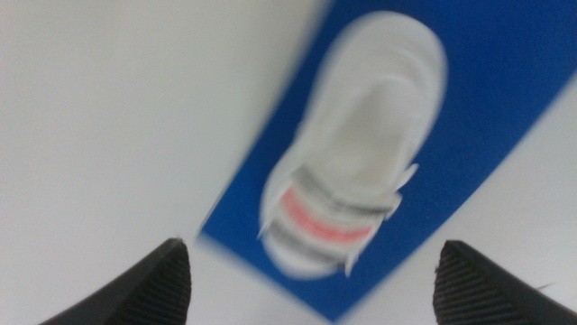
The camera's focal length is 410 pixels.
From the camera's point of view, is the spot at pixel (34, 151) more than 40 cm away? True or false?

False

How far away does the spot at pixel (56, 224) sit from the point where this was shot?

Approximately 23.1 cm

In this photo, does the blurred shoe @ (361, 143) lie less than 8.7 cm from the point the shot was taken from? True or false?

False

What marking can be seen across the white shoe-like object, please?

It has a reddish-pink band across one end.

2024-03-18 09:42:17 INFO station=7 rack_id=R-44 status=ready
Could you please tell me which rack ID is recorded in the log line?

The rack ID recorded is R-44.

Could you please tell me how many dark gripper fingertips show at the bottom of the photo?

Two fingertips.

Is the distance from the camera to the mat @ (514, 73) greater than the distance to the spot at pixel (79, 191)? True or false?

False

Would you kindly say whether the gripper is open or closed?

The gripper is open.

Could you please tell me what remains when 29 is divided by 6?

The remainder is 5.

